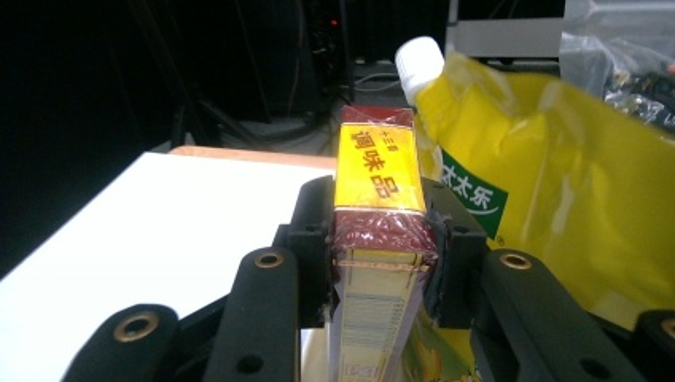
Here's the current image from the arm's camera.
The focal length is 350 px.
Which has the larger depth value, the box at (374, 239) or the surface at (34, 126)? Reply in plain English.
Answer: My answer is the surface at (34, 126).
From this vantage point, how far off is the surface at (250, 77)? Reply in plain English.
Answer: About 136.0 centimeters from the camera.
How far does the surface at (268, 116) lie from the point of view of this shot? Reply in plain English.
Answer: 150.7 centimeters or so.
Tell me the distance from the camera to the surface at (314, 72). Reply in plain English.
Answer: Roughly 145.6 centimeters from the viewpoint.
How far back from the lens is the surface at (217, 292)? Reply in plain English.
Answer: It's 30.2 centimeters away.
